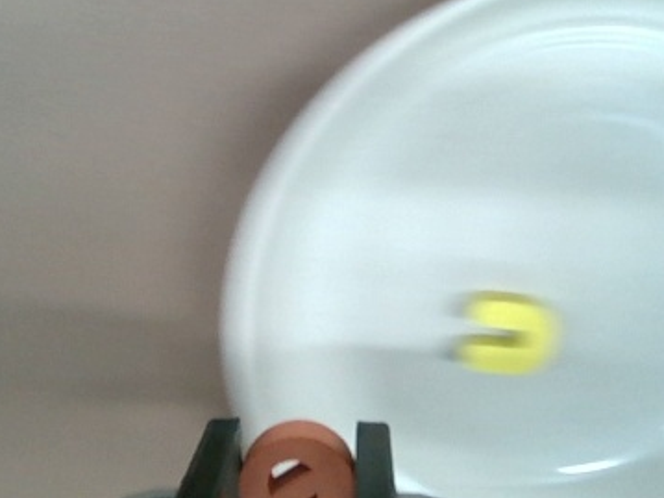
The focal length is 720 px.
(1) From this vantage point, how far off is the spot at pixel (x=407, y=334) (centimeters)?
Solution: 21.7
(2) Depth to the beige plate at (x=639, y=126), please. I need it in centimeters.
Solution: 19.6
(3) Need depth of the spot at pixel (x=289, y=274) from the camera. I need it in centimeters.
Solution: 19.9
(4) what's the gap in depth from the spot at pixel (x=221, y=437) to the spot at pixel (x=589, y=304)
I need it in centimeters.
Solution: 6.3
(5) Estimate how far from the lens the spot at pixel (x=37, y=63) is. I need it in centimeters.
Solution: 19.8
(6) Find the depth of the spot at pixel (x=555, y=215). I need it in centimeters.
Solution: 20.5
(7) Estimate the camera's range to the spot at pixel (x=47, y=10). I need it in centimeters.
Solution: 19.3
